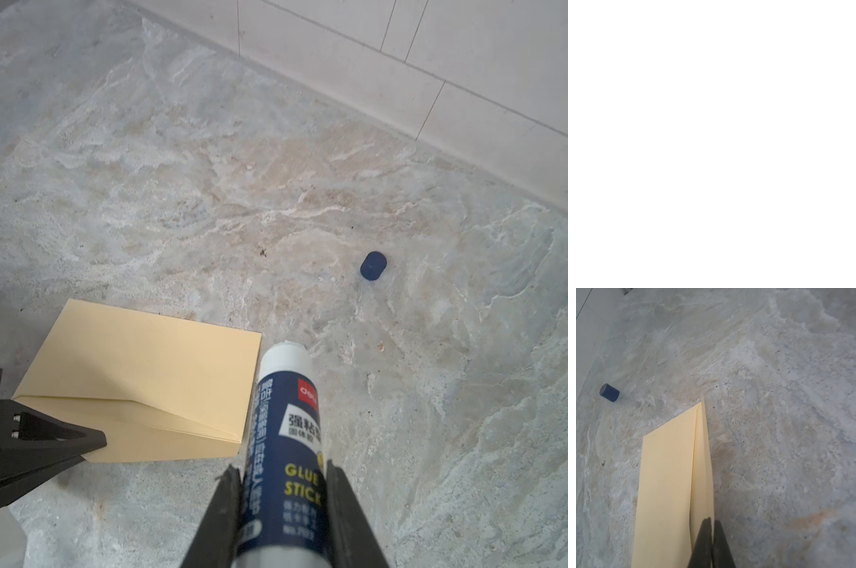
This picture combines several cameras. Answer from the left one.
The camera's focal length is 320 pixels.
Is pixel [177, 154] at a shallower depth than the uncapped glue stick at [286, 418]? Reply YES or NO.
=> NO
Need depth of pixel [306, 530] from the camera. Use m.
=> 0.064 m
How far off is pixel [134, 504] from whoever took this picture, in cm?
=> 28.3 cm
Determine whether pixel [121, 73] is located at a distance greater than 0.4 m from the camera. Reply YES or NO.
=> YES
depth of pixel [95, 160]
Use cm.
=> 44.6 cm
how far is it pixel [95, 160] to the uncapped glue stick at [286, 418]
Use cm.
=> 47.5 cm
